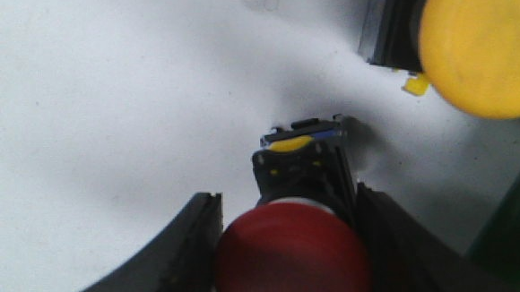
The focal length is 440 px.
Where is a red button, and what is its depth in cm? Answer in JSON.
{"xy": [293, 267], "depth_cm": 10.3}
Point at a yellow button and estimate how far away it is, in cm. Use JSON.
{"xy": [497, 33], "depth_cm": 9.2}
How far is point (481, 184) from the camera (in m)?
0.185
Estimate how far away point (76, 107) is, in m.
0.169
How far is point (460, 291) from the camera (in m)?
0.072
